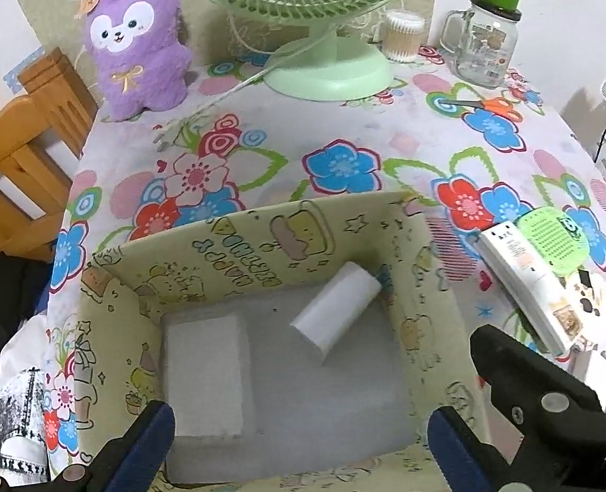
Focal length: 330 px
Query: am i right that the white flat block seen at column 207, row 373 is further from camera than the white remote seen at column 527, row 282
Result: No
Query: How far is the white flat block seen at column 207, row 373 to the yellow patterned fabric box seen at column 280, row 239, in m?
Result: 0.094
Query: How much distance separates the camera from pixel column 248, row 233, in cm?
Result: 18.1
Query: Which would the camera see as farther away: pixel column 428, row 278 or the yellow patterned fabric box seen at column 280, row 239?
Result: yellow patterned fabric box seen at column 280, row 239
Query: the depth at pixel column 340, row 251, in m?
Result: 0.205
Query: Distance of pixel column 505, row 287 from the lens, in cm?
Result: 24.6
